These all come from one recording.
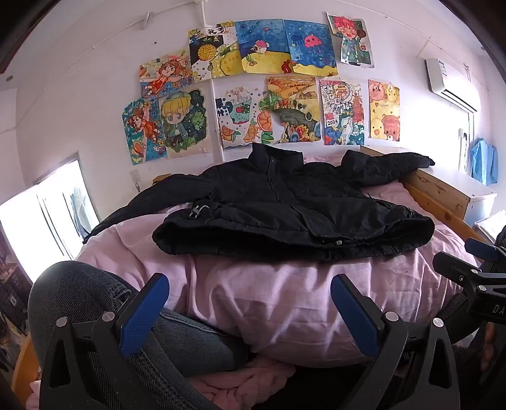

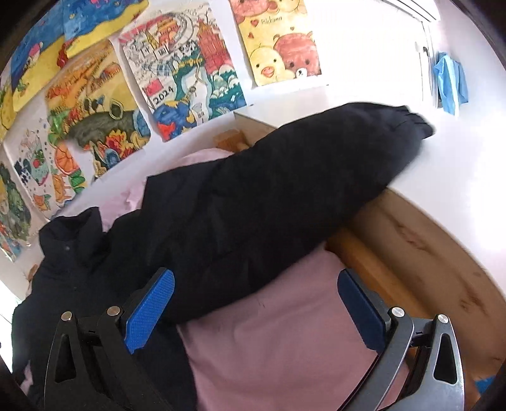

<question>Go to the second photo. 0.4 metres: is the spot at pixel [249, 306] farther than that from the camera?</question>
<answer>nope</answer>
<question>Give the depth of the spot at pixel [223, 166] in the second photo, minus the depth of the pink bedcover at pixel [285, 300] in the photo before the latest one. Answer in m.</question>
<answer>0.044 metres</answer>
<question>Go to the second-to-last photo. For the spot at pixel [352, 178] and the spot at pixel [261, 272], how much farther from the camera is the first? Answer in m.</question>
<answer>0.364 metres</answer>
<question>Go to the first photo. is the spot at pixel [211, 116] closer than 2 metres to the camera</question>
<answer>yep</answer>
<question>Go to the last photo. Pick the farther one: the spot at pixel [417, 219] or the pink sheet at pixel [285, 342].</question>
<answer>the pink sheet at pixel [285, 342]</answer>
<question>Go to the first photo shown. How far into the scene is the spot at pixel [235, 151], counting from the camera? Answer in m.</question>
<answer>0.937 metres</answer>
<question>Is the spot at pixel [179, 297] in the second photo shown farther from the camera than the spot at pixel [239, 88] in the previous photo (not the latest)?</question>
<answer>nope</answer>
